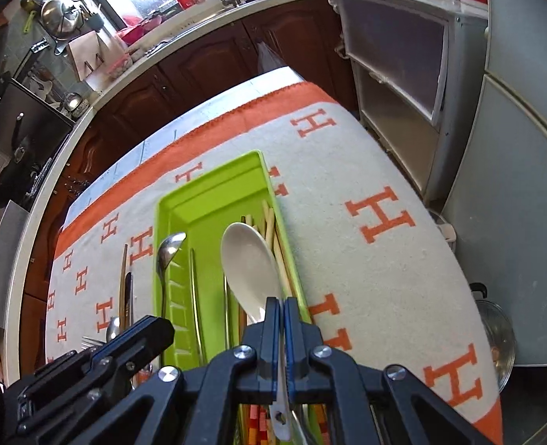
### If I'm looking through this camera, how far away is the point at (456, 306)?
13.0 cm

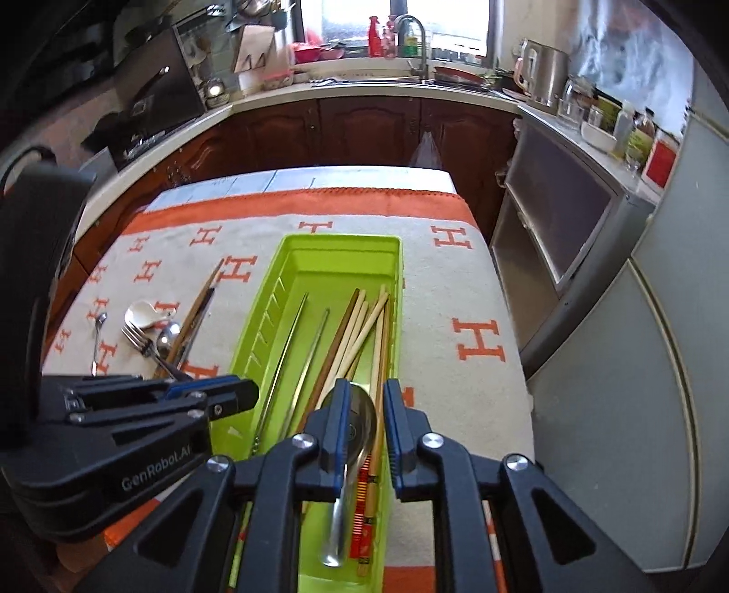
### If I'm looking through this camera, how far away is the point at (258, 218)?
37.0 cm

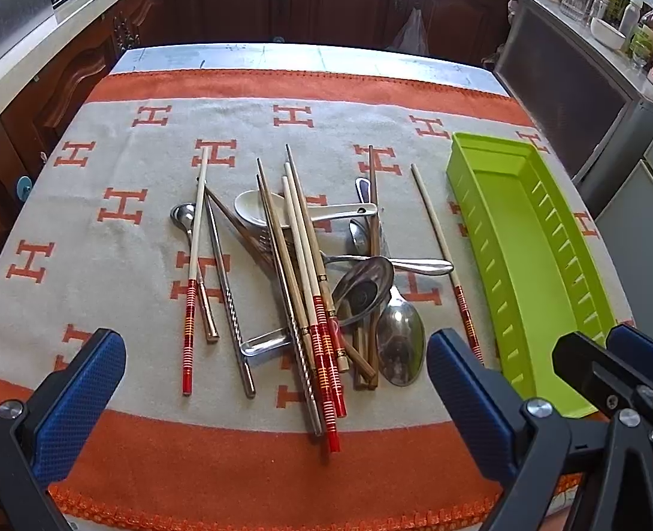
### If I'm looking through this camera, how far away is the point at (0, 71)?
27.4 cm

